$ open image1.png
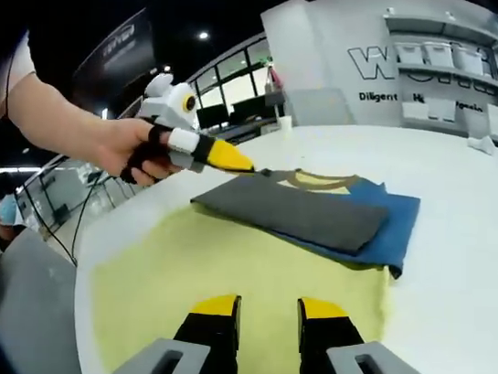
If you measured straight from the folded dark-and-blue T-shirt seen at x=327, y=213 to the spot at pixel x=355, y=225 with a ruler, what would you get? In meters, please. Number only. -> 0.043
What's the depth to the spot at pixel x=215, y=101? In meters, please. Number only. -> 4.470
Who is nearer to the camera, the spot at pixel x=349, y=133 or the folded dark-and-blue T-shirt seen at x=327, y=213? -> folded dark-and-blue T-shirt seen at x=327, y=213
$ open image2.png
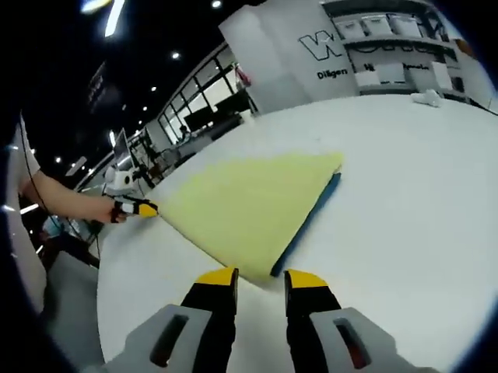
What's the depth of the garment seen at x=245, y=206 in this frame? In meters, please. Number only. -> 0.226
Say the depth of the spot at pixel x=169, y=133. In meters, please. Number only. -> 5.219
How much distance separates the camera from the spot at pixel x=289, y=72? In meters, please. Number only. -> 1.924
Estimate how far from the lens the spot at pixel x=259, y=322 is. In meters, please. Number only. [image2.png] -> 0.099
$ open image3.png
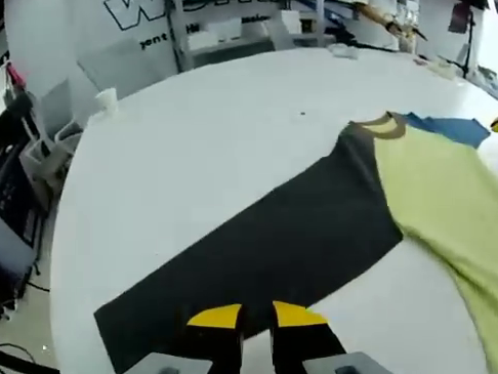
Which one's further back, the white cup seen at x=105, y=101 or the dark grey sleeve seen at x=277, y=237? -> white cup
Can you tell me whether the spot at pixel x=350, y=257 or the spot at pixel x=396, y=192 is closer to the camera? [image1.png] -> spot at pixel x=350, y=257
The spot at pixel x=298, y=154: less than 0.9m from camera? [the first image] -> Yes
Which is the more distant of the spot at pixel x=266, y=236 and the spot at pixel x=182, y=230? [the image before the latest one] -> spot at pixel x=182, y=230
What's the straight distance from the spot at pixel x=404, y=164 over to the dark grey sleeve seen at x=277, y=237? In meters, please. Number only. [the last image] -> 0.222
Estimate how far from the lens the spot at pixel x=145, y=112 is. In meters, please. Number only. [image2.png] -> 4.135
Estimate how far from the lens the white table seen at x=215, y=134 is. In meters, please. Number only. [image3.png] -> 0.359
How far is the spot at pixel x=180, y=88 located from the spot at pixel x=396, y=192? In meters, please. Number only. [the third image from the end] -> 0.346
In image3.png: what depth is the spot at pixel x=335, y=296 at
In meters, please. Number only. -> 0.159
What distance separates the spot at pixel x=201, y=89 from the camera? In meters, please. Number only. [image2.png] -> 3.593
